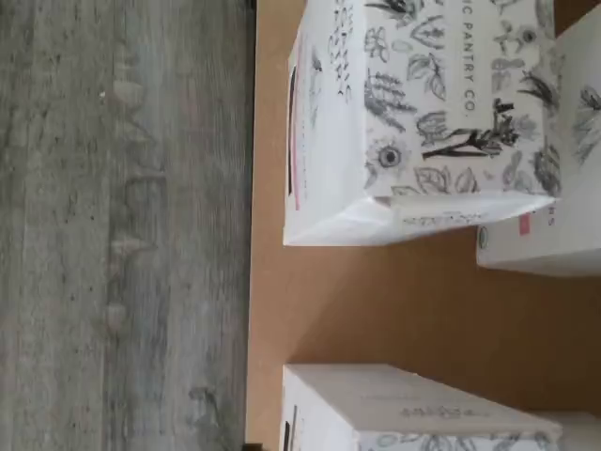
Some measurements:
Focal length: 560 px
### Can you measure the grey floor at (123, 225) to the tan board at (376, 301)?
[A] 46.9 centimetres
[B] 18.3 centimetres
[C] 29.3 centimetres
B

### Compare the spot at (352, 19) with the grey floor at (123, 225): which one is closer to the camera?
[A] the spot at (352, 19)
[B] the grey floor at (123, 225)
A

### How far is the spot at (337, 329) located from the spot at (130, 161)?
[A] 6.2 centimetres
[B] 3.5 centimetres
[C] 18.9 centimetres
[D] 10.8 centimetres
C

